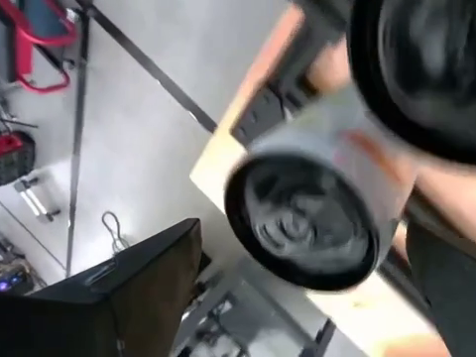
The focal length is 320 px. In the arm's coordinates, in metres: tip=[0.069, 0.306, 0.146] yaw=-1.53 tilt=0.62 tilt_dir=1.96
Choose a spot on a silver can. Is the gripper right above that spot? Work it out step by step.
Silver can: at (305, 218)
Going straight down, the gripper lands at: (307, 230)
Offset right in the picture ≈ -0.001 m
Offset up in the picture ≈ 0.003 m
Picture right, in the arm's axes = (cos(yaw), sin(yaw)) = (cos(-1.53), sin(-1.53)) = (0.041, -0.999)
Picture up, in the arm's axes = (-sin(yaw), cos(yaw)) = (0.999, 0.041)
Move = offset right × picture right + offset up × picture up = -0.001 × (0.041, -0.999) + 0.003 × (0.999, 0.041) = (0.003, 0.001) m
Goal = tip + move = (0.069, 0.306) + (0.003, 0.001) = (0.072, 0.307) m
Length of the move = √(0.003² + 0.001²) = 0.003 m
Lined up (within 0.02 m)? 0.003 < 0.02, so yes
